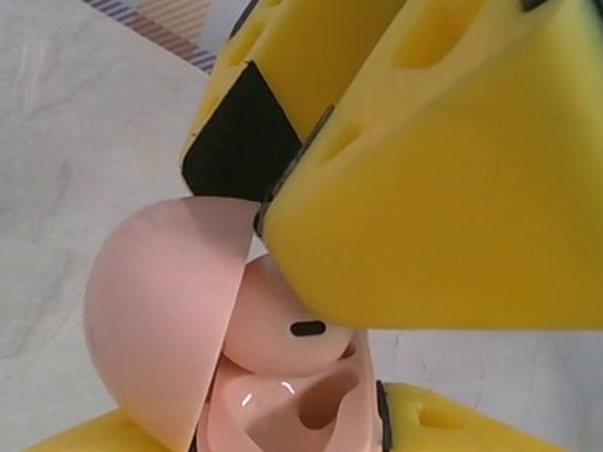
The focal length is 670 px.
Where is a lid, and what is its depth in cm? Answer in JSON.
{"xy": [163, 288], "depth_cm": 6.8}
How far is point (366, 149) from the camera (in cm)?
6.1
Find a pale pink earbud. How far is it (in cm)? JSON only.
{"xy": [275, 339], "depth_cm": 7.2}
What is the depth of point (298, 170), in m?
0.070
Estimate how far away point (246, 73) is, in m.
0.105
